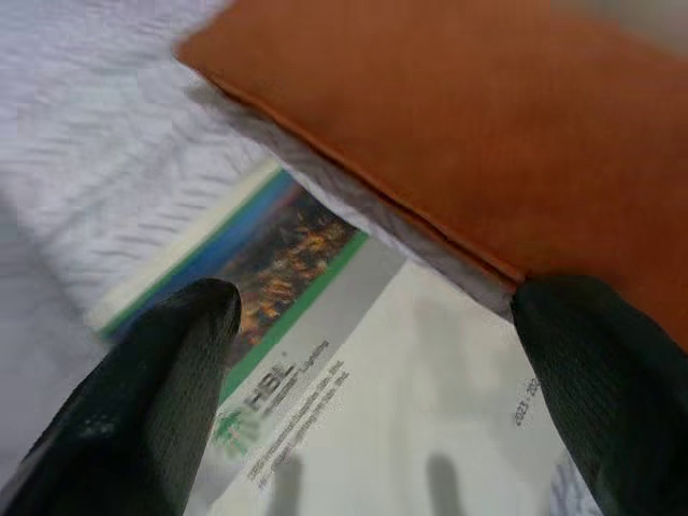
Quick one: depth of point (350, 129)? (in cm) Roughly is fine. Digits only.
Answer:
30
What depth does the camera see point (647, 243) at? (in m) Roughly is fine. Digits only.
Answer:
0.24
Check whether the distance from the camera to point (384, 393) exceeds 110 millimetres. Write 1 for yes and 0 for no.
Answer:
1
